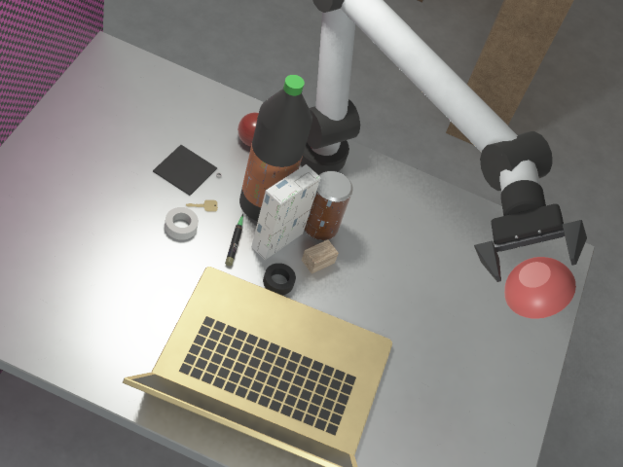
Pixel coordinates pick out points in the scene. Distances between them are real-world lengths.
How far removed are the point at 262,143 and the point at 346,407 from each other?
1.460ft

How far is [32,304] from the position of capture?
156.1 centimetres

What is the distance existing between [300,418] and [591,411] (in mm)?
1255

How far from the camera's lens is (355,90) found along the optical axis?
3.044m

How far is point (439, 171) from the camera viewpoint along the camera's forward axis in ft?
9.555

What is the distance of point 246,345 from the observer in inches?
62.11

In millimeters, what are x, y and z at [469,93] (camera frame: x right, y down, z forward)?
(249, -220, 1545)

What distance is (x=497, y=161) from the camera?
1517 mm

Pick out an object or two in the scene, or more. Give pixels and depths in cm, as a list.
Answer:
- bowl [539, 287]: 135.6 cm

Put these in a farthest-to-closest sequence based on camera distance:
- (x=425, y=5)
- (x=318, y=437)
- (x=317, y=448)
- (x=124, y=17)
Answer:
(x=425, y=5) > (x=124, y=17) > (x=318, y=437) > (x=317, y=448)

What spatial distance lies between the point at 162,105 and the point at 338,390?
664mm

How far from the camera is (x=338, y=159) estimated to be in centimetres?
182.4

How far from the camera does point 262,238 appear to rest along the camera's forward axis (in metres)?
1.668

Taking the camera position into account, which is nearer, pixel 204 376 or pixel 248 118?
pixel 204 376

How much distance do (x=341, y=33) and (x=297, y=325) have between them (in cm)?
49.4

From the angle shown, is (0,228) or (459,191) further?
(459,191)

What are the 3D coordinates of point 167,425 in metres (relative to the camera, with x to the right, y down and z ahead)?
(-0.217, 0.291, 1.484)

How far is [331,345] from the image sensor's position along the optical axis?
5.282 feet
